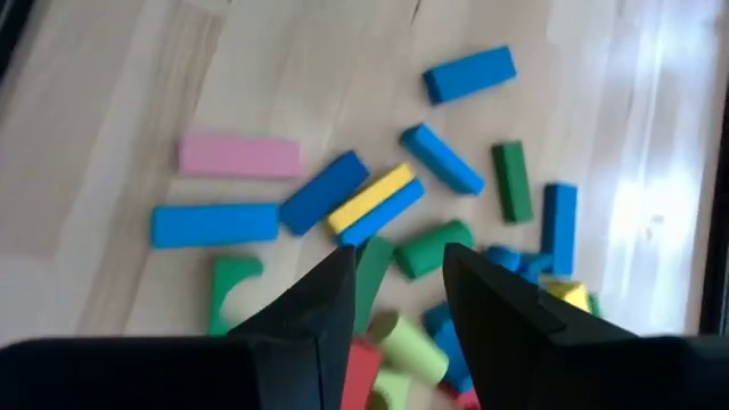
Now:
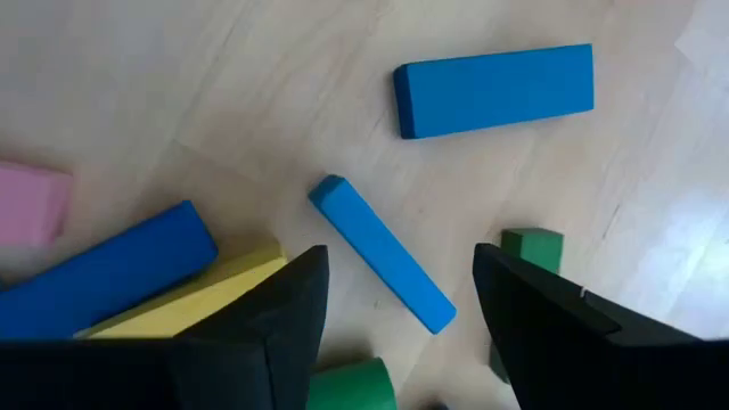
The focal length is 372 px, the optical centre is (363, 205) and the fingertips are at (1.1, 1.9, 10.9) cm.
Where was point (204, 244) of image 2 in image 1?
[365, 168]
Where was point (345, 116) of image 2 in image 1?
[405, 99]
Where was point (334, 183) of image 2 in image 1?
[415, 130]
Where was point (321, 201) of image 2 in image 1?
[412, 139]
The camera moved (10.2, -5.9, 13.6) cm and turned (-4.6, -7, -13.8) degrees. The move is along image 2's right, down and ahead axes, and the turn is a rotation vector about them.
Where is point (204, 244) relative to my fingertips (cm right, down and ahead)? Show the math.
Match in image 1: (365, 168)
Lens distortion: small
With the camera's turn undone = (365, 168) rotated by (4.6, 7, 13.8) degrees = (423, 144)
Shift in x = 423 − 204 = 219 px
Pixels from centre = 423 − 363 = 60 px
Depth = (focal length × move right − pixels from centre × move ahead) ÷ shift = (372 × 10.2 − 60 × 13.6) ÷ 219 = (3794.4 − 816) ÷ 219 = 2978.4 ÷ 219 = 13.6 cm
Right of the camera = (x − centre x) × depth ÷ focal length = (204 − 363) × 13.6 ÷ 372 = -5.8 cm
Down from the camera = (y − centre y) × depth ÷ focal length = (244 − 205) × 13.6 ÷ 372 = 1.4 cm
From the fingertips = (right, down, depth) − fingertips = (-5.8, 1.4, 13.6) − (1.1, 1.9, 10.9) = (-6.9, -0.5, 2.7) cm
Between the fingers? no
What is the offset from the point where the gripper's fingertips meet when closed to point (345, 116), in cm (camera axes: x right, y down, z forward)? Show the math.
Match in image 1: (405, 99)
Lens distortion: small
With the camera's turn undone = (405, 99) rotated by (4.6, 7, 13.8) degrees = (483, 82)
Shift in x = 483 − 345 = 138 px
Pixels from centre = 483 − 363 = 120 px
Depth = (focal length × move right − pixels from centre × move ahead) ÷ shift = (372 × 10.2 − 120 × 13.6) ÷ 138 = (3794.4 − 1632) ÷ 138 = 2162.4 ÷ 138 = 15.7 cm
Right of the camera = (x − centre x) × depth ÷ focal length = (345 − 363) × 15.7 ÷ 372 = -0.8 cm
Down from the camera = (y − centre y) × depth ÷ focal length = (116 − 205) × 15.7 ÷ 372 = -3.8 cm
From the fingertips = (right, down, depth) − fingertips = (-0.8, -3.8, 15.7) − (1.1, 1.9, 10.9) = (-1.9, -5.7, 4.8) cm
Between the fingers? no
